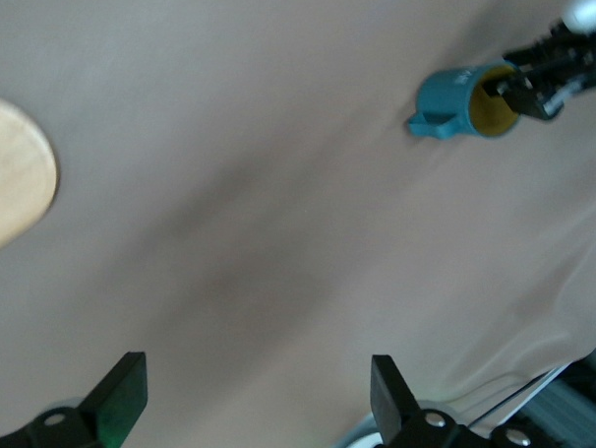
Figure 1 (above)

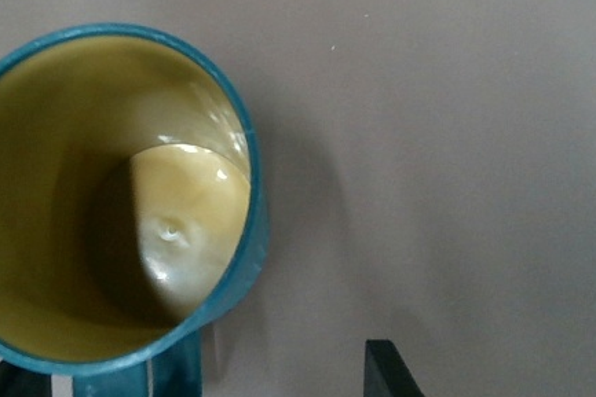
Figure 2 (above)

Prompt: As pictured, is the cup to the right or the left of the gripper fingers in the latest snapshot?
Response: Left.

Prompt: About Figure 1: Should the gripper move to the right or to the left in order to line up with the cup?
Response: Right.

